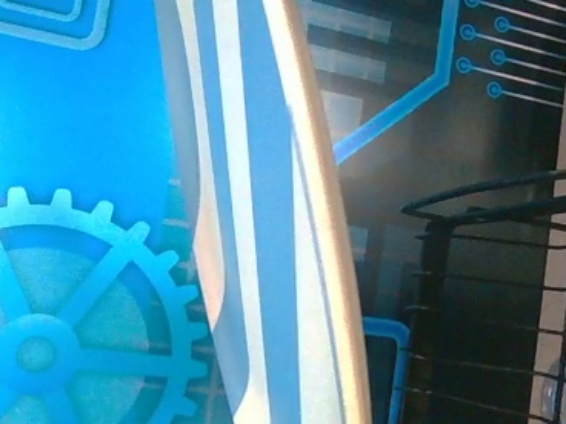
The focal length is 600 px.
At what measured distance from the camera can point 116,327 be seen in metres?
0.551

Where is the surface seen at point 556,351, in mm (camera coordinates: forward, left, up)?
(576, -278, -142)

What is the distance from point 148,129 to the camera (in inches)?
22.42

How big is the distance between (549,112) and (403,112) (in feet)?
0.566

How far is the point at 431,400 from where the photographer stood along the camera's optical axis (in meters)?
0.589

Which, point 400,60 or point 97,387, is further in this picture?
point 400,60

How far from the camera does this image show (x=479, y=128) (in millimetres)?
623

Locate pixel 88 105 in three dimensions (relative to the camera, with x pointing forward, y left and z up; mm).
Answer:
(562, 171, 94)

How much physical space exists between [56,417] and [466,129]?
481mm

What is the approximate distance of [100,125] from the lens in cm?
56.3

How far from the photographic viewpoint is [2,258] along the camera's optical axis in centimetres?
54.1

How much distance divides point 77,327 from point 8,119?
191mm

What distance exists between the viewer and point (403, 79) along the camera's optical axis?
0.615 metres

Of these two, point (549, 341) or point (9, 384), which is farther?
point (549, 341)

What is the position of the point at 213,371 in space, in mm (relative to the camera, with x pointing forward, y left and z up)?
(561, 64, -148)

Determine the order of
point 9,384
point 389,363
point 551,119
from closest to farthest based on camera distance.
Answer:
point 9,384
point 389,363
point 551,119

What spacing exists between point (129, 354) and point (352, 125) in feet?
0.994

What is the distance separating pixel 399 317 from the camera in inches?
23.31

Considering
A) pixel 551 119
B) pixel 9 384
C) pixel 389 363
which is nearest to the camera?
pixel 9 384

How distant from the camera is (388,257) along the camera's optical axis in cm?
59.6

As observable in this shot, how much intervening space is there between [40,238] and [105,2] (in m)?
0.220

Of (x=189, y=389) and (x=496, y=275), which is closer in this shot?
(x=189, y=389)

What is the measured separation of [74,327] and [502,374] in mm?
423
